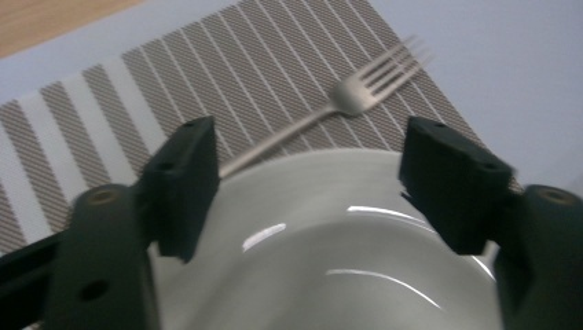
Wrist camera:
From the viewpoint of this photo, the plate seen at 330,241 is 13.5 cm away.
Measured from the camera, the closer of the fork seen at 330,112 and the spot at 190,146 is the spot at 190,146.
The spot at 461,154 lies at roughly 8.1 cm from the camera.
